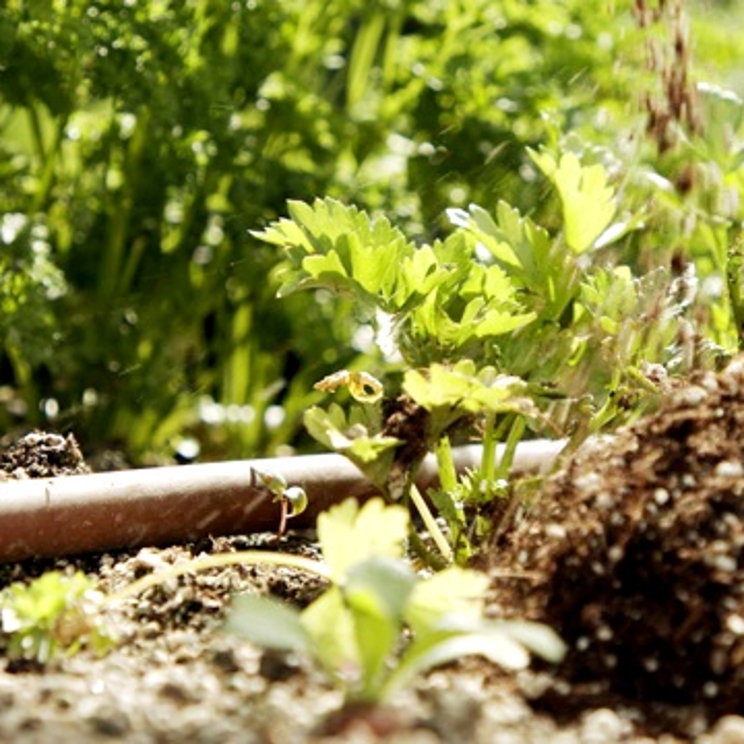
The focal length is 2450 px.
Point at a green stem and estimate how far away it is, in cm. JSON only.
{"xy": [218, 565], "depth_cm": 79.0}
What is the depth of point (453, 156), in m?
1.104
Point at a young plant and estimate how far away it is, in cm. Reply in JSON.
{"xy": [482, 333], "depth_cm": 80.3}
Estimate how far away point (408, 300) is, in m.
0.806
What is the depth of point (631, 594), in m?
0.728
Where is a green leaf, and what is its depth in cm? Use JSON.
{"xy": [342, 253], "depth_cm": 80.1}
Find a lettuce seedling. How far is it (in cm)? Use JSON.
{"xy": [387, 612], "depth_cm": 65.5}
